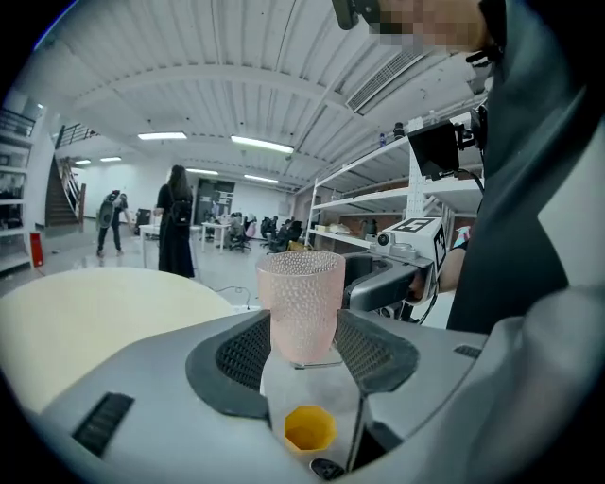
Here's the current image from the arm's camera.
Determine whether point (225,291) is positioned farther from the camera than point (285,204). no
From where this photo was taken, how far away is point (317,242) in feet? 12.0 feet
Depth estimate for point (213,244), please. Answer in feet. 14.6 feet
Relative to point (394,266), how far back does point (406,177) sit in feet? 4.2 feet
What's the depth of point (240,265) in this frame in feet? 10.1 feet
